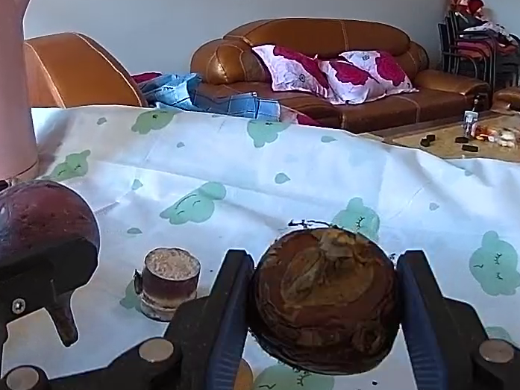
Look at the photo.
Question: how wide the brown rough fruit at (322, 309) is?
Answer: 1.4 inches

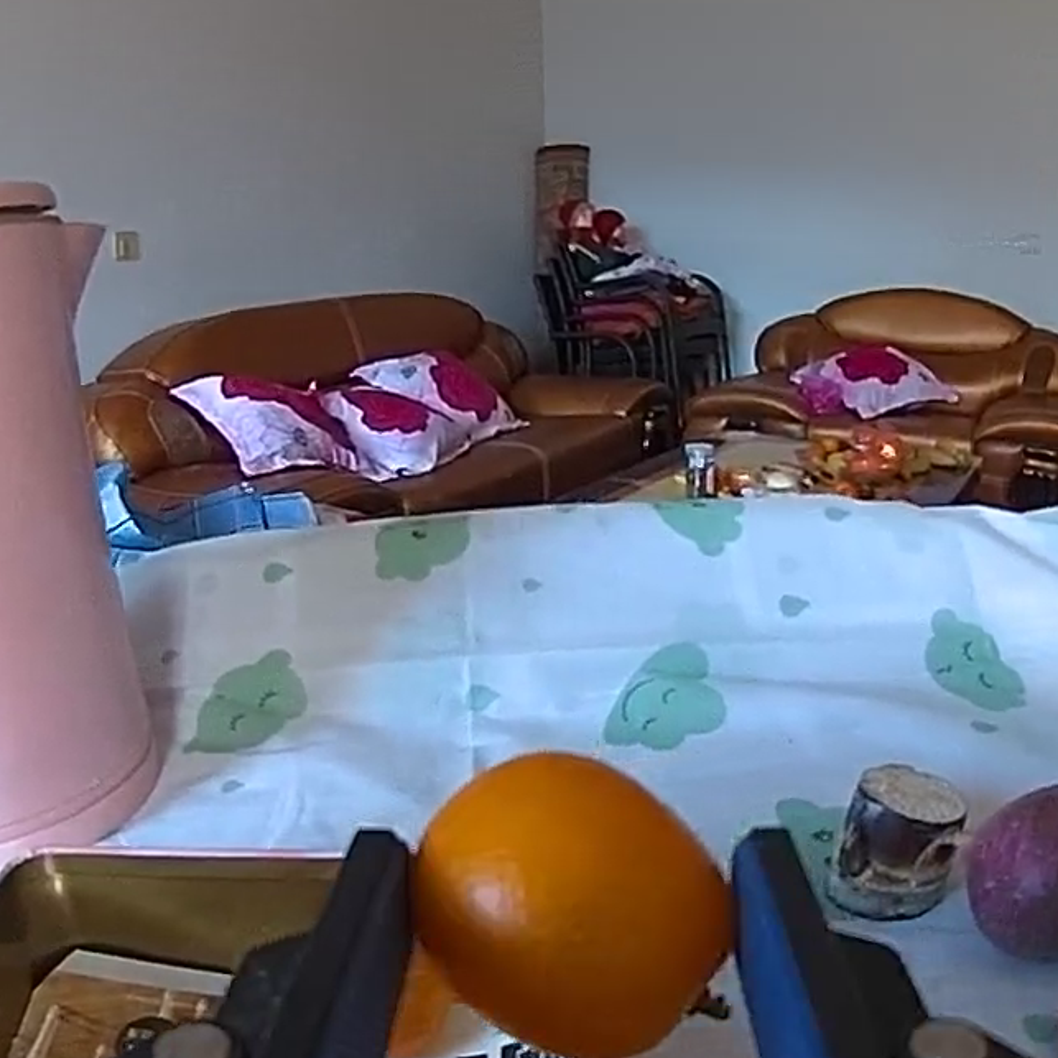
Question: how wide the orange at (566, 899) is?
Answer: 1.4 inches

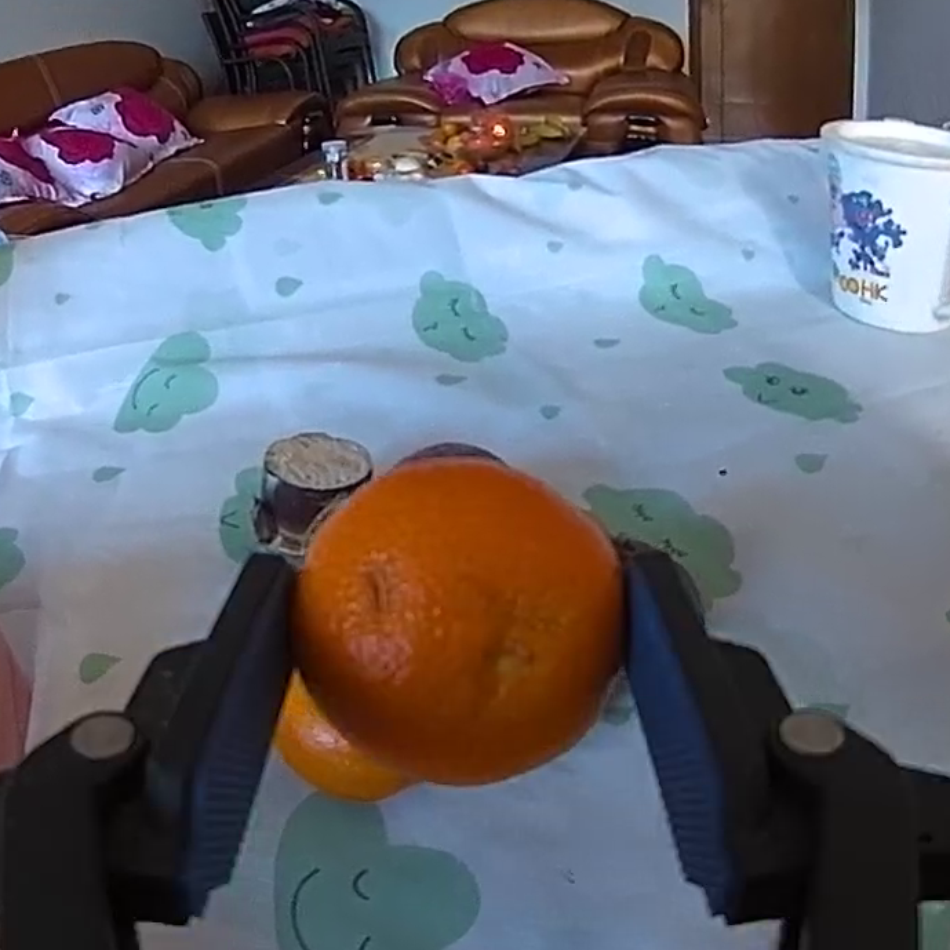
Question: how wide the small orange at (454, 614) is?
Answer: 1.7 inches

